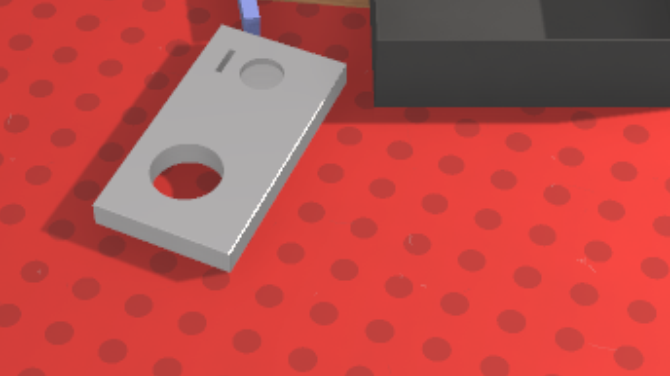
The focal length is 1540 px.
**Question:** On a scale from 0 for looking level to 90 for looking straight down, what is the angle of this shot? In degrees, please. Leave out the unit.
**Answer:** 49

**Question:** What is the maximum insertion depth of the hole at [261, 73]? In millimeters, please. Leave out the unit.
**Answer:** 6

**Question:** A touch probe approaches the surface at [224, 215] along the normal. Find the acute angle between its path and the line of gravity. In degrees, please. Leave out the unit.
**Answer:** 0

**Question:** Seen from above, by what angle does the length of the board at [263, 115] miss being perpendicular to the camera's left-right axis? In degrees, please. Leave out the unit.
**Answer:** 23

